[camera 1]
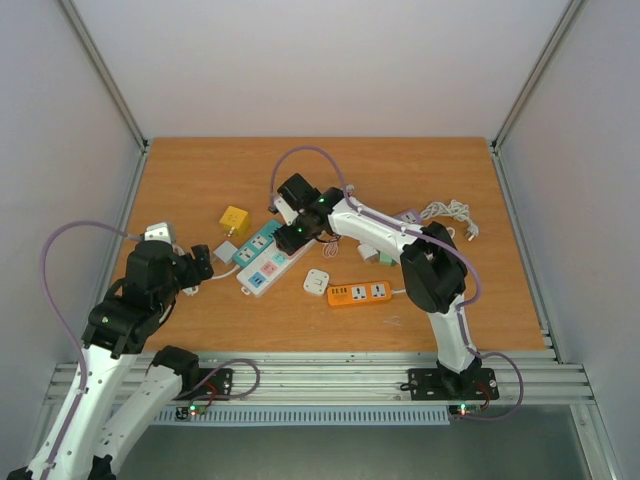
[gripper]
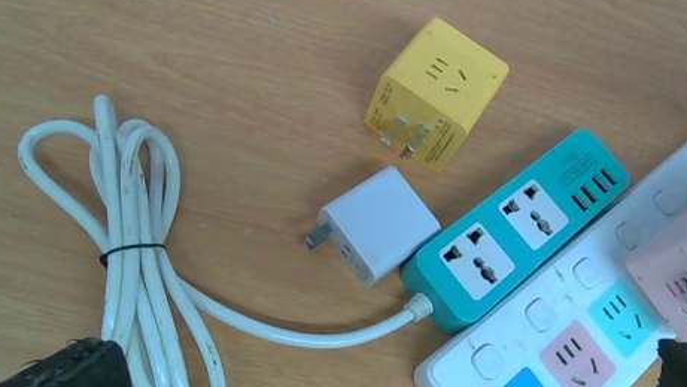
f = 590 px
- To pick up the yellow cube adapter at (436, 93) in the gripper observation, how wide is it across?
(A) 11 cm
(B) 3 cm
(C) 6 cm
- C
